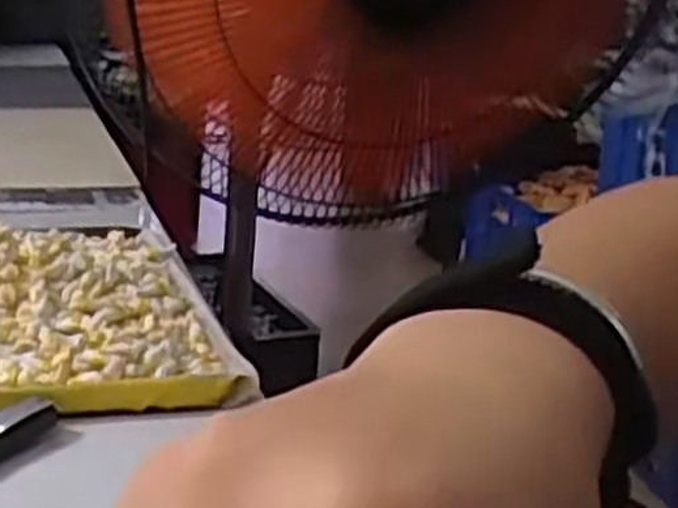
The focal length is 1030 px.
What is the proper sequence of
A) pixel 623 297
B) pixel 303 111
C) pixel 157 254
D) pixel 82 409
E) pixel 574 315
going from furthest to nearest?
pixel 303 111
pixel 157 254
pixel 82 409
pixel 623 297
pixel 574 315

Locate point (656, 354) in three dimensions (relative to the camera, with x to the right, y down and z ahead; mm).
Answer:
(95, 31, 328)

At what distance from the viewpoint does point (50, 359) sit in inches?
16.24

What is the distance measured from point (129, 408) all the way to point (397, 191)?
0.539 meters

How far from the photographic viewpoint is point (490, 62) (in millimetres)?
1217

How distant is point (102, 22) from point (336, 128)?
0.191 metres

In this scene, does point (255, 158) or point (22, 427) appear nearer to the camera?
point (22, 427)

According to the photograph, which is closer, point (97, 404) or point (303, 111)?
point (97, 404)

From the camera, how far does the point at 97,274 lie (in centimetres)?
46.6

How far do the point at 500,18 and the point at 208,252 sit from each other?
1.285 metres

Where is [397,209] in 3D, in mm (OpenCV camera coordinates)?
(49, -38, 923)

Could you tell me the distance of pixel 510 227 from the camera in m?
2.573

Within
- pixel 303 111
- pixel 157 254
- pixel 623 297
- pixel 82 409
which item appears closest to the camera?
pixel 623 297

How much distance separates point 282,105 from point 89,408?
0.414 meters

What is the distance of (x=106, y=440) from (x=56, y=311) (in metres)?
0.110

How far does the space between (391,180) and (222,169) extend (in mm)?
150

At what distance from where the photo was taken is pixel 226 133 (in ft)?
2.533

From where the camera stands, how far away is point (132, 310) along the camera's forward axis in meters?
0.450

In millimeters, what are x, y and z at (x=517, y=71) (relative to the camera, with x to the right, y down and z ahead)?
(210, -218, 1299)

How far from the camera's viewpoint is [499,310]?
8.52 inches

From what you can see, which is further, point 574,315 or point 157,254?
point 157,254

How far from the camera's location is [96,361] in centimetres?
39.8

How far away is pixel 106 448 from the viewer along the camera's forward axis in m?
0.348
